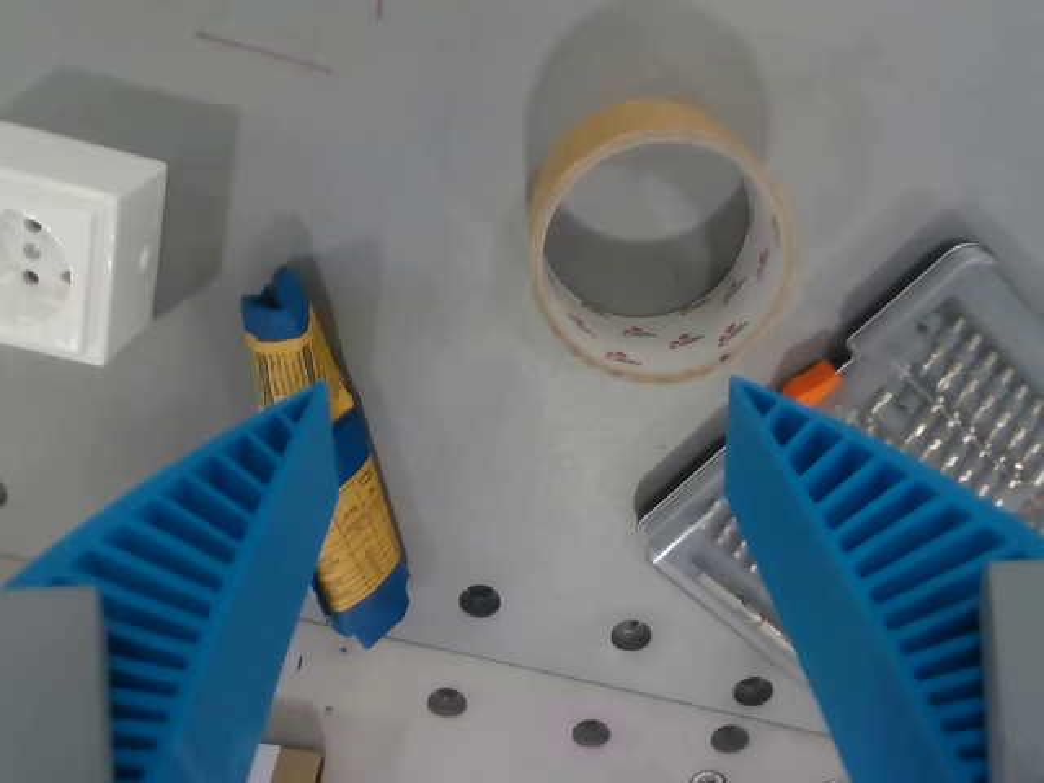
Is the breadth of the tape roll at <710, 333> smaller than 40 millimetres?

no

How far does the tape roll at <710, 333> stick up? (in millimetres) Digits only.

49

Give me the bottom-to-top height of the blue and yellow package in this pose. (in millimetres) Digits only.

36

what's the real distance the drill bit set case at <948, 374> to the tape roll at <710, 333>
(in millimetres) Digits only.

95

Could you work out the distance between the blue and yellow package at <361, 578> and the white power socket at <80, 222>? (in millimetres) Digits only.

164

